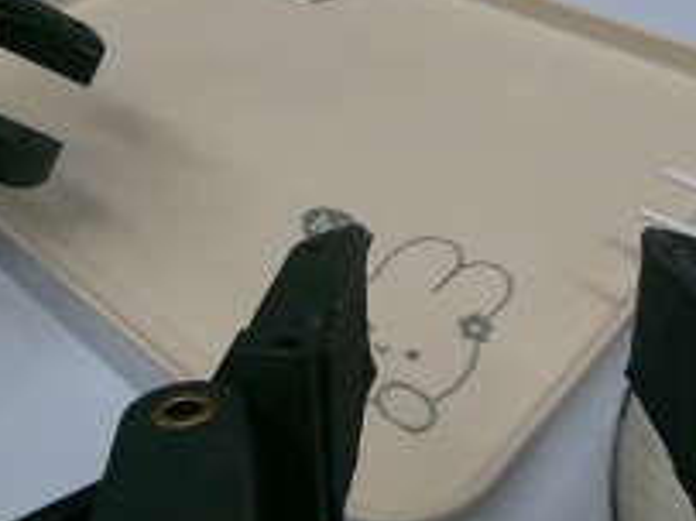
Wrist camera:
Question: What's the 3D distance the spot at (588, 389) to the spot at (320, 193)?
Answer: 13.5cm

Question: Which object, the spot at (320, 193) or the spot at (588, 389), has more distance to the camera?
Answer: The spot at (320, 193)

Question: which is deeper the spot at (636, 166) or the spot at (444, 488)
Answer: The spot at (636, 166)

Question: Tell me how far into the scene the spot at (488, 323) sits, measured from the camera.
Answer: 25.0cm

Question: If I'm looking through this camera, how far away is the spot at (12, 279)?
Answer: 30.1cm

